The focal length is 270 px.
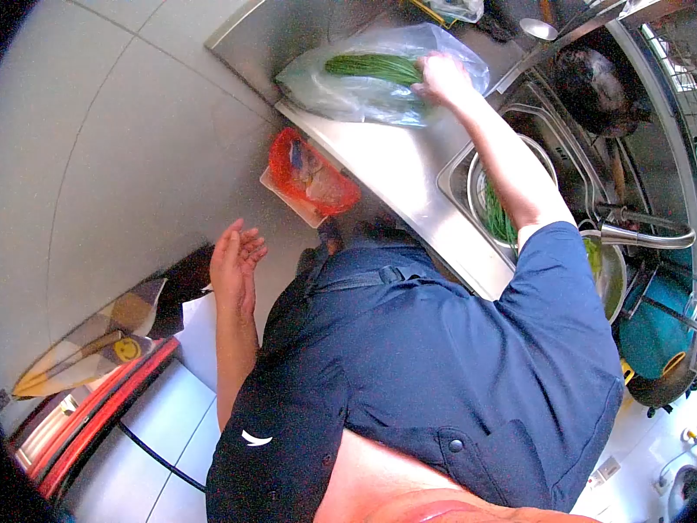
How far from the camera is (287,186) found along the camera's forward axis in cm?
70.5

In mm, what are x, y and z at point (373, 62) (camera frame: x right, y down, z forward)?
(43, -379, 408)

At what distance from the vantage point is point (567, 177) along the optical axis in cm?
58.1

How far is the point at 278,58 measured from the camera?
1.316ft

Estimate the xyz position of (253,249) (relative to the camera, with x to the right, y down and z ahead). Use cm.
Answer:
(-16.5, -1.9, 44.6)

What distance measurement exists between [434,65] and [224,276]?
477 mm

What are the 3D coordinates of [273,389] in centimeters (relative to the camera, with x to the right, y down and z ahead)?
(-7.6, 12.9, 24.1)

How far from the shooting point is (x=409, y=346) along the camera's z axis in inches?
9.03

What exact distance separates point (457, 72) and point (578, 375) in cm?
43.9

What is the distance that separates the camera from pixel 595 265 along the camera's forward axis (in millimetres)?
594

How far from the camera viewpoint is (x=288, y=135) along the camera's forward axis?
2.034 ft

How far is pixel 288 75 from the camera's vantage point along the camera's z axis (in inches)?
15.82

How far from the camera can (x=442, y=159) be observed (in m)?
0.553

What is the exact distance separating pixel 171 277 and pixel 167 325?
165mm

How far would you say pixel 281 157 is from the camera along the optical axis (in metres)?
0.660
